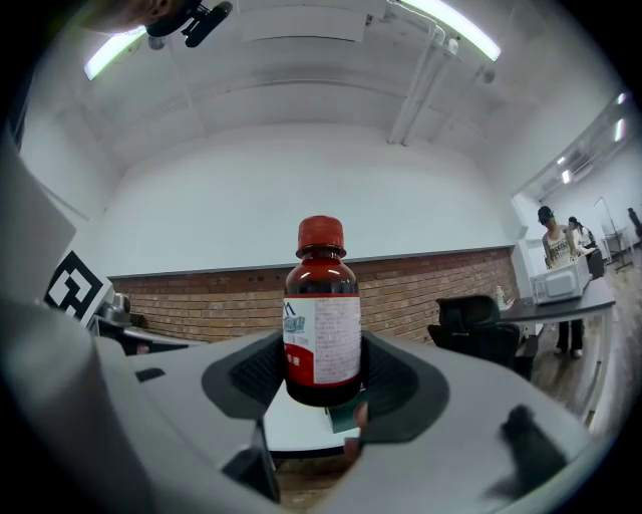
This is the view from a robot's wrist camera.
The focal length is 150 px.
- more distant: pixel (x=384, y=137) or pixel (x=286, y=352): pixel (x=384, y=137)
- pixel (x=200, y=266) camera range: 851 mm
- farther from viewpoint pixel (x=253, y=125) vs pixel (x=324, y=327): pixel (x=253, y=125)
- camera range to pixel (x=203, y=327): 855 mm
- distance camera to pixel (x=377, y=207): 1117 mm
